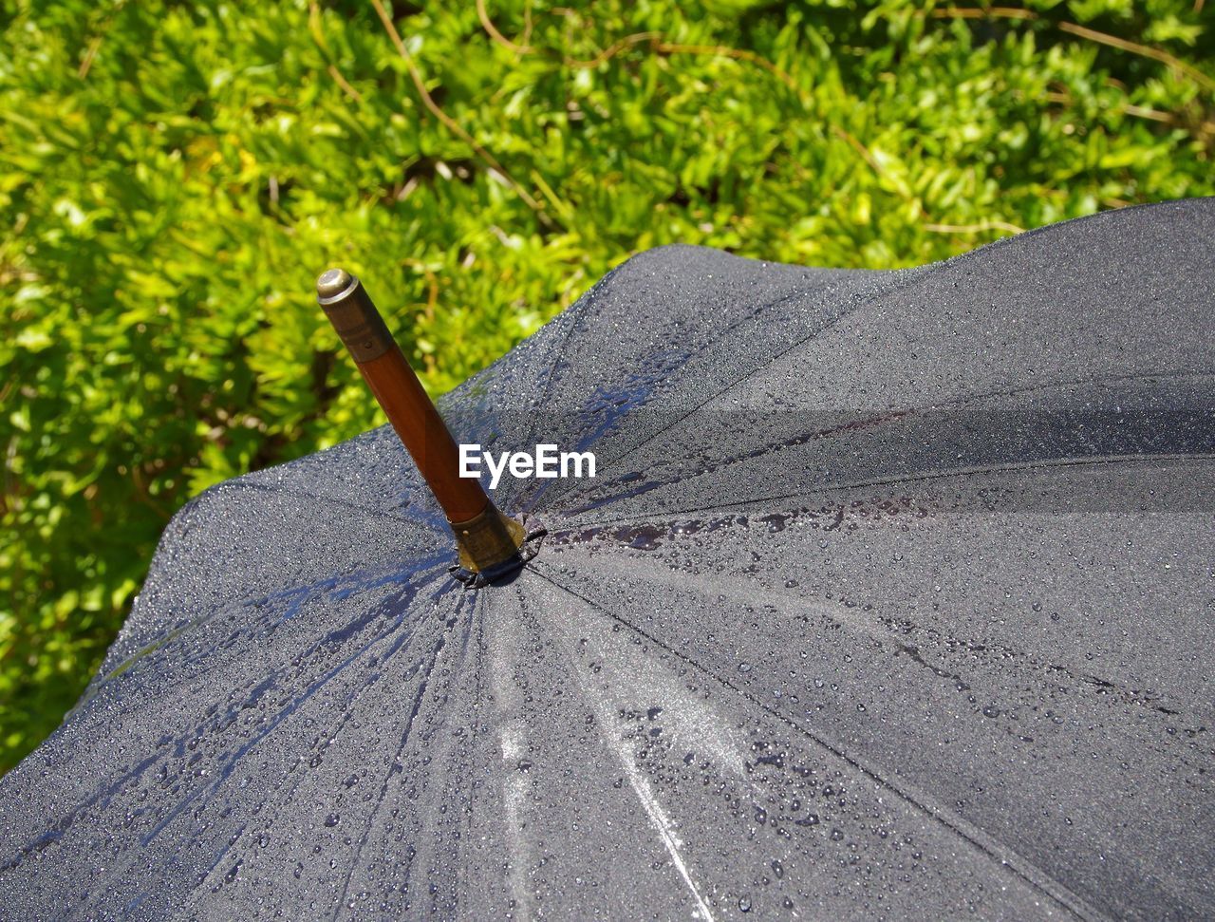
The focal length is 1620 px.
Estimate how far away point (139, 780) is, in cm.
45.8
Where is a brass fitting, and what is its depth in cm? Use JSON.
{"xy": [487, 539], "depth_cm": 43.8}
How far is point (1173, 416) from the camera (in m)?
0.45
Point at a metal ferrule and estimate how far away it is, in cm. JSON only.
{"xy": [357, 322], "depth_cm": 39.9}
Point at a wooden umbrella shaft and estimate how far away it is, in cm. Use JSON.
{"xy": [417, 425], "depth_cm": 41.7}
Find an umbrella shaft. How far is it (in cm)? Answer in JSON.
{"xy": [423, 434], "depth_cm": 41.8}
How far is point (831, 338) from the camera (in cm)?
49.9
